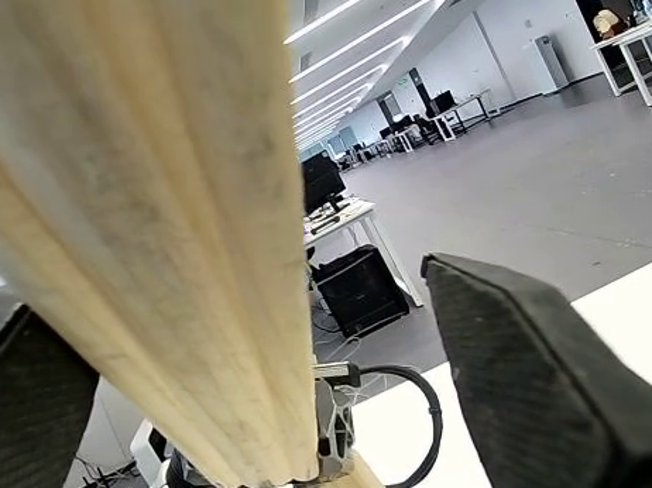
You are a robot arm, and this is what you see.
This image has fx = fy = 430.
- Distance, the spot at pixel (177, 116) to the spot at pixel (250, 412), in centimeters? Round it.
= 6
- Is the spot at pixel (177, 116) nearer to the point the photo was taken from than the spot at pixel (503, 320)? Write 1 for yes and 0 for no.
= 1
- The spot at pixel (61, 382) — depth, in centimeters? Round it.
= 7
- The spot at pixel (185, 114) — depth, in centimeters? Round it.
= 5
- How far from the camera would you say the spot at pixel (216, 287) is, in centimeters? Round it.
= 6
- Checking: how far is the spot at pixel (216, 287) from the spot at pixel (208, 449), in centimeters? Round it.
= 6
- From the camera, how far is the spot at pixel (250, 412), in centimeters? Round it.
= 9
